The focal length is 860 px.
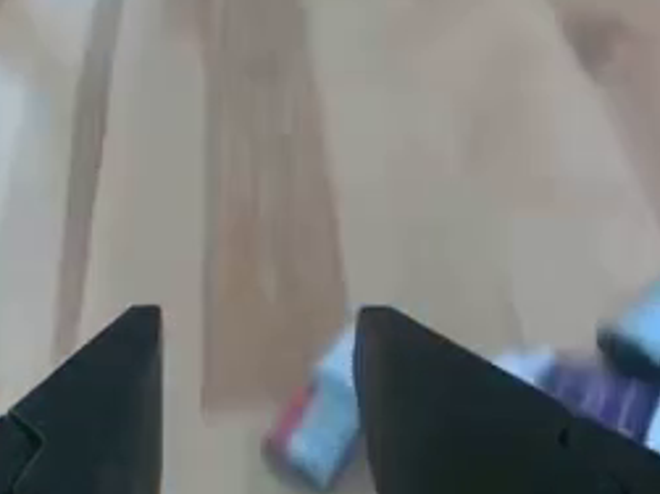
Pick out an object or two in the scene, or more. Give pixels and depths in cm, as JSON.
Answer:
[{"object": "bottles", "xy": [324, 424], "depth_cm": 21.7}]

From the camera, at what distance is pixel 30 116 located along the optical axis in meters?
0.365

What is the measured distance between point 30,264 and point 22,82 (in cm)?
12.2

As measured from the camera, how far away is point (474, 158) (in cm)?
28.5

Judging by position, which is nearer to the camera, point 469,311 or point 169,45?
point 469,311

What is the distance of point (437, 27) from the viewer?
331mm

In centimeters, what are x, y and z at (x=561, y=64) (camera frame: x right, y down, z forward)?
(7.6, -6.2, 30.2)

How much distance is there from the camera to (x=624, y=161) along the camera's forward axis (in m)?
0.270

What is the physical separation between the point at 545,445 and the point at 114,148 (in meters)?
0.285

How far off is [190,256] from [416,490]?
0.673ft

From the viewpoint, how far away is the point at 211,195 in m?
0.303

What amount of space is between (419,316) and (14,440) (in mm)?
190

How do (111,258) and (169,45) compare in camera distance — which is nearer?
(111,258)

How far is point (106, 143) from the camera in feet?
1.108

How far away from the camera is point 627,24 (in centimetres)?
30.7

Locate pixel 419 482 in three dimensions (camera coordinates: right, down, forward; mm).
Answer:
(8, 23, 89)

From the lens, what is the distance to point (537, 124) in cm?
28.7

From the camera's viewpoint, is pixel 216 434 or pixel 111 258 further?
pixel 111 258
